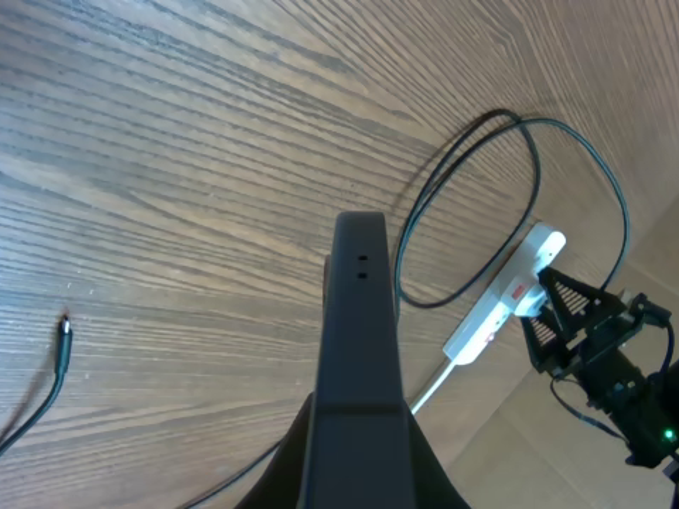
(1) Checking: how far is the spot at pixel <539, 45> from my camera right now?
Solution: 36.0 cm from the camera.
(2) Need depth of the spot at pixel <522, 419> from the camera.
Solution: Around 87.8 cm.
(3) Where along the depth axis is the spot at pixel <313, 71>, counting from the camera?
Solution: 26.7 cm or so.
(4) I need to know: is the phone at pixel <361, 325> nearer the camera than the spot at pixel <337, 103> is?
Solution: yes
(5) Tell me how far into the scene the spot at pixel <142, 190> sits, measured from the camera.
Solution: About 25.3 cm.
